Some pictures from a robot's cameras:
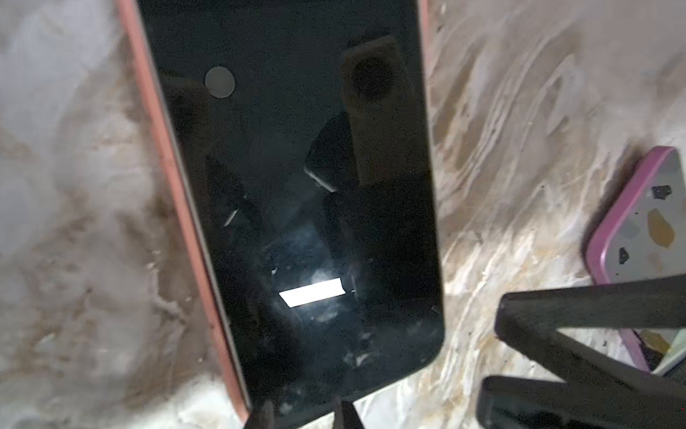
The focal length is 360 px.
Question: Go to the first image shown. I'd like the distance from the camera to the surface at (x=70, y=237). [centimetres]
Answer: 8.1 centimeters.

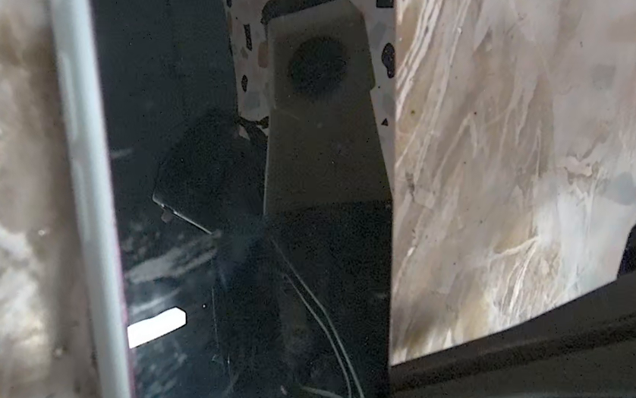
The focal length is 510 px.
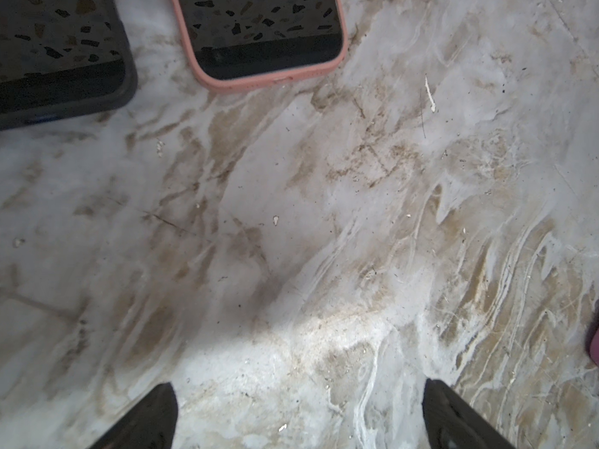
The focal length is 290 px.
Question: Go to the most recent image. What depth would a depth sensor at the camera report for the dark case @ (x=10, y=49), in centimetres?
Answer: 10.8 centimeters.

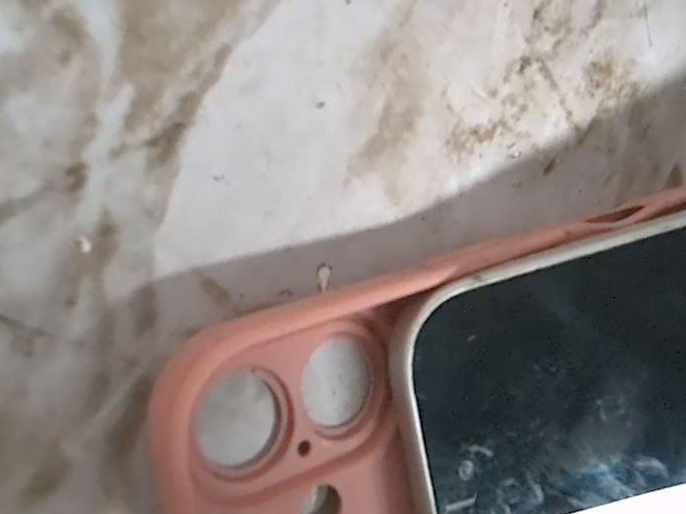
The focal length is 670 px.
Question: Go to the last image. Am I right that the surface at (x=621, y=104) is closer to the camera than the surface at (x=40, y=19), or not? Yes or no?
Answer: No.

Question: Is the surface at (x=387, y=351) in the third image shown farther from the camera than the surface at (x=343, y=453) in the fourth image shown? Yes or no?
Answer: Yes.

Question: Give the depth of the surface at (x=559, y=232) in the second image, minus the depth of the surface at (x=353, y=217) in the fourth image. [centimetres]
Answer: 19.2 centimeters.

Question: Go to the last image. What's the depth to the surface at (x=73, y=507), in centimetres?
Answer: 8.8 centimeters.

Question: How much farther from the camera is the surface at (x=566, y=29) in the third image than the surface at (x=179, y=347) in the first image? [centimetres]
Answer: 9.3 centimeters.

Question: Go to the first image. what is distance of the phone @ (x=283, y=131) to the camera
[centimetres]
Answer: 9.2 centimeters.

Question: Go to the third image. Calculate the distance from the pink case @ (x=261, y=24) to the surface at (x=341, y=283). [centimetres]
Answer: 12.0 centimeters.

